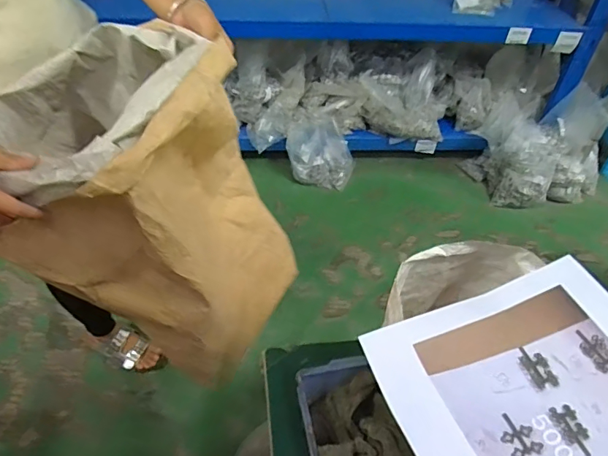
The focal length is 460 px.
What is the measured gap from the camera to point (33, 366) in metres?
1.219

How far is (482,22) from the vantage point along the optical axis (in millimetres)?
1619

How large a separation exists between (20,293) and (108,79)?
1075 millimetres

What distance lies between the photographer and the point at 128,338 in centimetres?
120.9

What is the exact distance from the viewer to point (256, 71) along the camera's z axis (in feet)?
5.698

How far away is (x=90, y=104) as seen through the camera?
622 millimetres

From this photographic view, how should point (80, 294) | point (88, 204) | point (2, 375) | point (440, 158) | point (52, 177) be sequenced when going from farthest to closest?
1. point (440, 158)
2. point (2, 375)
3. point (80, 294)
4. point (88, 204)
5. point (52, 177)

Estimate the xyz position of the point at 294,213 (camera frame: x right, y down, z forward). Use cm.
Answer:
(-3.3, -5.5, 166.6)

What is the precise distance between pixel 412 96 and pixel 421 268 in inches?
48.48

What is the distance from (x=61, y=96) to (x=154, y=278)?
0.269 metres

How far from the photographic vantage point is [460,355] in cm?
35.0

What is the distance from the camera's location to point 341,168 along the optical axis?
1.778 metres

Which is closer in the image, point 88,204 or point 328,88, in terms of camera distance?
point 88,204

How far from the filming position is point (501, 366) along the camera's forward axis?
0.346 metres

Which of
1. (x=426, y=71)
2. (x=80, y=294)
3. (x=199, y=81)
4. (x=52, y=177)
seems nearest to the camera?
(x=52, y=177)

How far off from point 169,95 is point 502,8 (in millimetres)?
1640

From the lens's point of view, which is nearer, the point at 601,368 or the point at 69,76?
the point at 601,368

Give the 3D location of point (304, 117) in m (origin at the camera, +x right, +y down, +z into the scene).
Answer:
(0.001, -0.432, 1.781)

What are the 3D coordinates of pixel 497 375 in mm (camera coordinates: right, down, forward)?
(144, 110, 341)

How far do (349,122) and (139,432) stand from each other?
4.232 feet

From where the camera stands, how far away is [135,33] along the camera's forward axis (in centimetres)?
53.9

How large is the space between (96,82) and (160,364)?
31.44 inches

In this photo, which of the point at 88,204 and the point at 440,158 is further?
the point at 440,158
